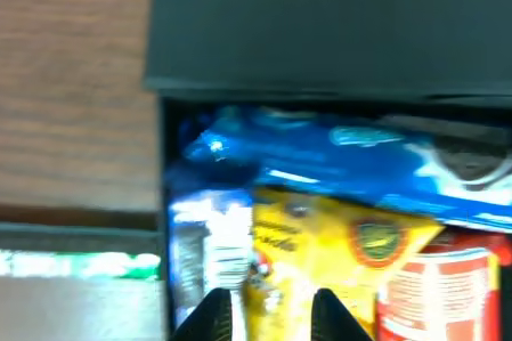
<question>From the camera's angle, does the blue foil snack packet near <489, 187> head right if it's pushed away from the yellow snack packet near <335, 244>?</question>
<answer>Yes</answer>
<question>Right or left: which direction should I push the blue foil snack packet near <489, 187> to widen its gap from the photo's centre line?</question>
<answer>Right</answer>
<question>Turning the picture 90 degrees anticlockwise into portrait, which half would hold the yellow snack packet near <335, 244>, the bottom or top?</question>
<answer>Top</answer>
